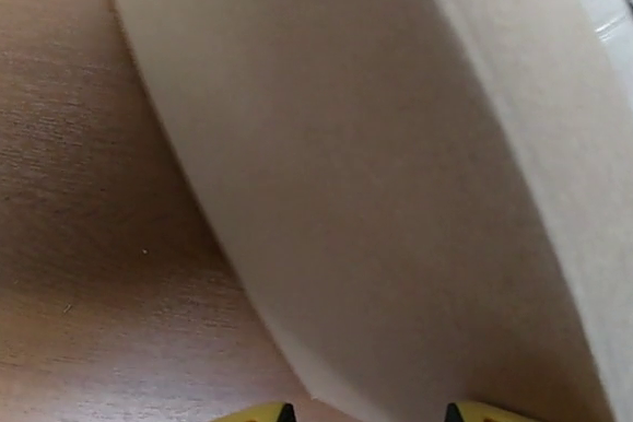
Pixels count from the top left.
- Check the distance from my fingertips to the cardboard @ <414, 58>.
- Close to 7.2 centimeters.
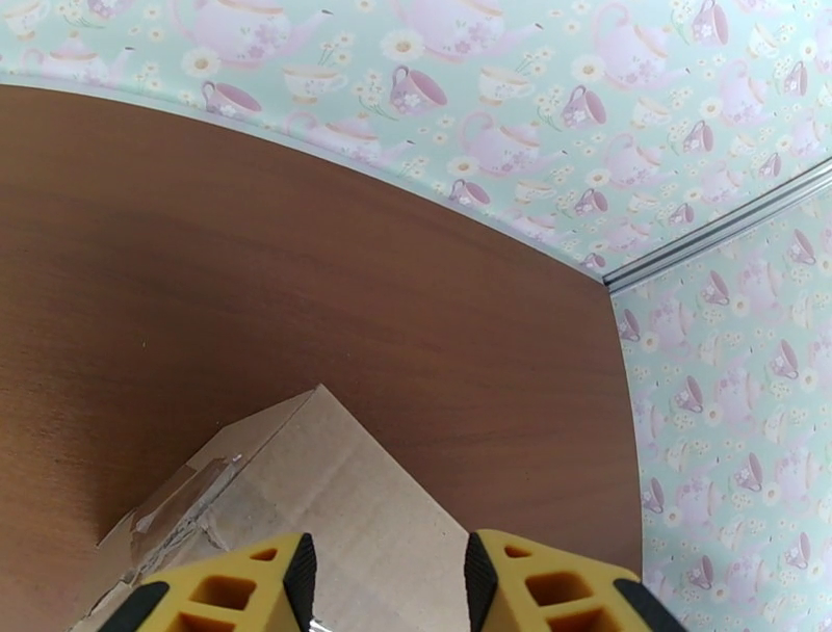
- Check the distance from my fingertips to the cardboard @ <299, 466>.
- Close to 5.8 centimeters.
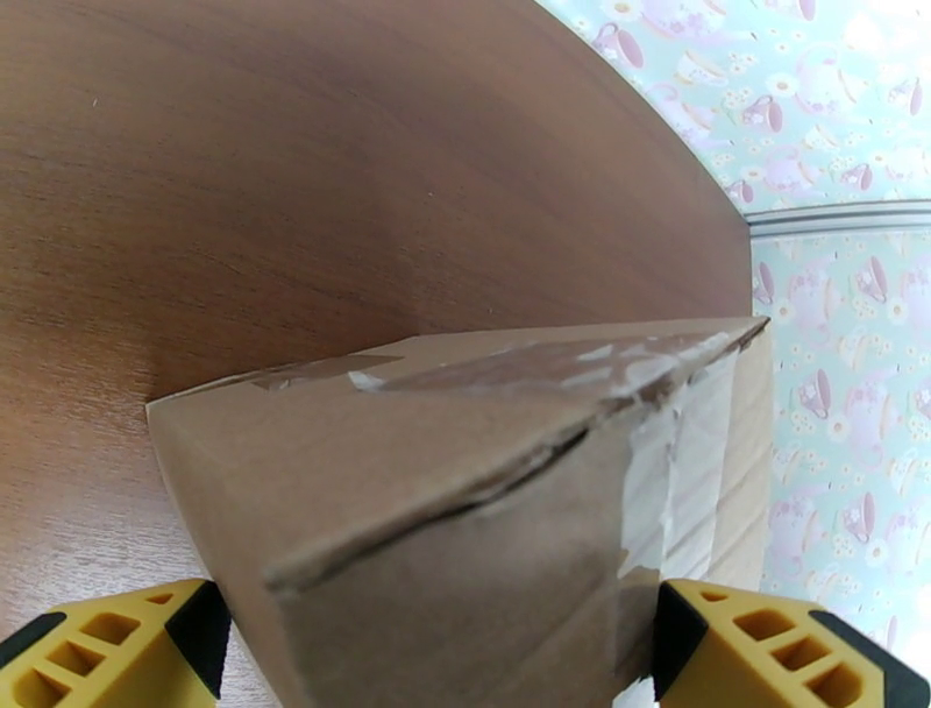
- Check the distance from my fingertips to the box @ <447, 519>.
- Close to 4.9 centimeters.
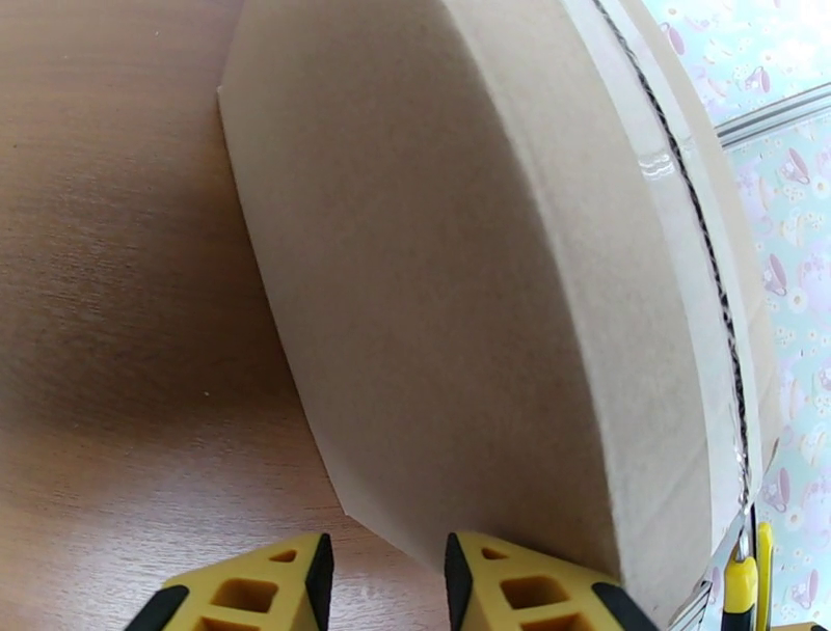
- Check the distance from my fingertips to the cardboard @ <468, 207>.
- Close to 7.2 centimeters.
